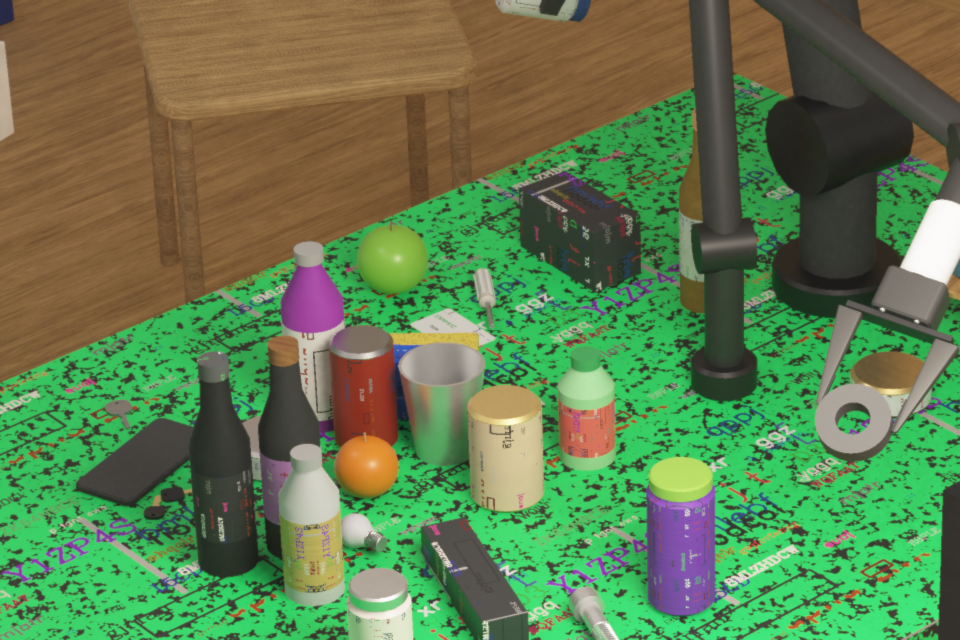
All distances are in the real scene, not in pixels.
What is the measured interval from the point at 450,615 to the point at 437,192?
221.9cm

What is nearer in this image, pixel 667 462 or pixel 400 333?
pixel 667 462

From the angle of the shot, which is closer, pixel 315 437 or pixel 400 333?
pixel 315 437

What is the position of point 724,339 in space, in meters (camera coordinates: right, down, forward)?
(0.254, 0.020, 3.982)

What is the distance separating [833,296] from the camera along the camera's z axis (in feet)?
13.553

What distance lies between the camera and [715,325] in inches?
156.56

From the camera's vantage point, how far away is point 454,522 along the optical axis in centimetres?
375.7

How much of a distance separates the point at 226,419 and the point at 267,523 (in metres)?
0.143

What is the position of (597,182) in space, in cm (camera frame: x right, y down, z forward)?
(13.6, -15.9, 443.7)

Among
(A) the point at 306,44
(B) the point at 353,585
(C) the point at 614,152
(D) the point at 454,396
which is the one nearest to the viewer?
(B) the point at 353,585

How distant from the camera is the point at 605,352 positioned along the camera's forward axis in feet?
13.460

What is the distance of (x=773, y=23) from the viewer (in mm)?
6321

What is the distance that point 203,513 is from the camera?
3.723 meters

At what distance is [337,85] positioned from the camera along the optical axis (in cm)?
515.2

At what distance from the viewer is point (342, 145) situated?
5994 millimetres

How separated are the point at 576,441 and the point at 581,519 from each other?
0.324 ft

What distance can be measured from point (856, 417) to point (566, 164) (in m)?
0.649
